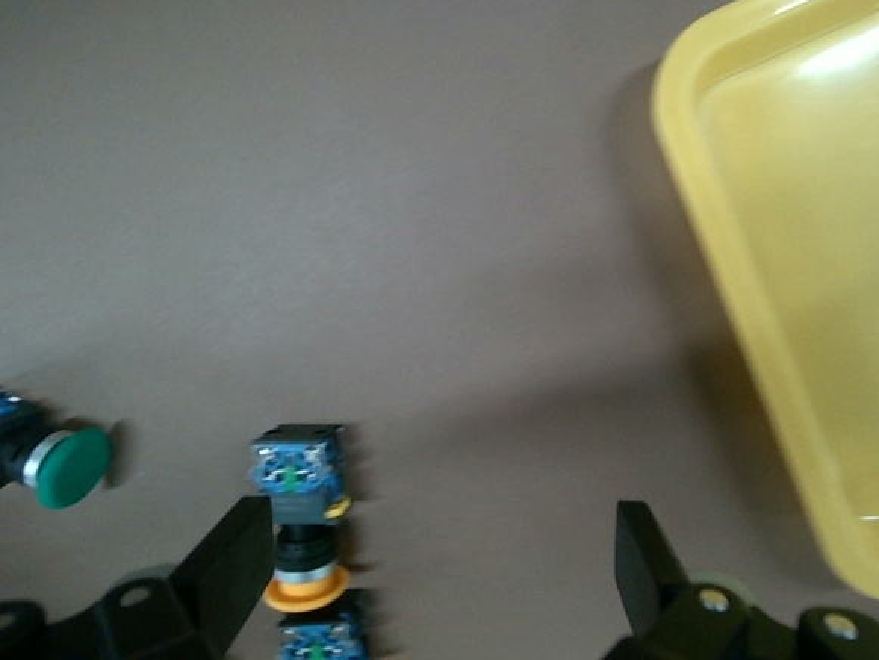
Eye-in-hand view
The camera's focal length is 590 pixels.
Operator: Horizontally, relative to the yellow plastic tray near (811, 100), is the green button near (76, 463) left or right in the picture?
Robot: left
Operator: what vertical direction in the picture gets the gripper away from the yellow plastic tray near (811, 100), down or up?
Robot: down
